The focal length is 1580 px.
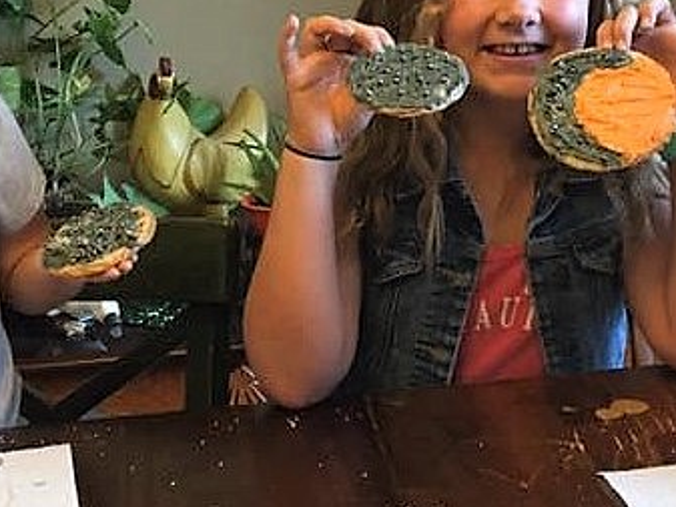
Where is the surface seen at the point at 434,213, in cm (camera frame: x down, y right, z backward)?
(-4, 10, -169)

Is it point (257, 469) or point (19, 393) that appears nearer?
point (257, 469)

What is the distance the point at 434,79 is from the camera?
1512mm

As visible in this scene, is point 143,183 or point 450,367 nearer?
point 450,367

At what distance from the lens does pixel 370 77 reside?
152cm

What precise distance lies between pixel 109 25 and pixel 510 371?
4.53ft

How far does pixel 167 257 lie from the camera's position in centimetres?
186

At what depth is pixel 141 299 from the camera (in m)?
1.87

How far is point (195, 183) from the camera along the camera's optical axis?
278cm

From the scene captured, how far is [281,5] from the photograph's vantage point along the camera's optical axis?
2.94 m

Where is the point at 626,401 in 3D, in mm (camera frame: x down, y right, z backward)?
(140, 273, -1488)

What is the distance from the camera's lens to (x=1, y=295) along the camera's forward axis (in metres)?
1.75

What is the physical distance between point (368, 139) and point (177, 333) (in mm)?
375

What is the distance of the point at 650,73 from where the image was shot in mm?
1494

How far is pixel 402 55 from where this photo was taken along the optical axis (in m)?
1.54

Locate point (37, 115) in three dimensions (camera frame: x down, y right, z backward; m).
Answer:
(-0.25, -0.54, -2.84)

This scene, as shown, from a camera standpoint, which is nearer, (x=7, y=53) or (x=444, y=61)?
(x=444, y=61)

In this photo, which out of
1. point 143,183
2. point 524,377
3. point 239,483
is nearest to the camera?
point 239,483

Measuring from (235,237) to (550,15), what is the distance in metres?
0.47

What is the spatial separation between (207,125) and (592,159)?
5.01ft

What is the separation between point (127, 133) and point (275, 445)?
1540 mm

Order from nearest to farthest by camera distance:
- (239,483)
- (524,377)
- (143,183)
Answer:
(239,483) → (524,377) → (143,183)

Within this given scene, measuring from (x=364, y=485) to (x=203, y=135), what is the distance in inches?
64.1
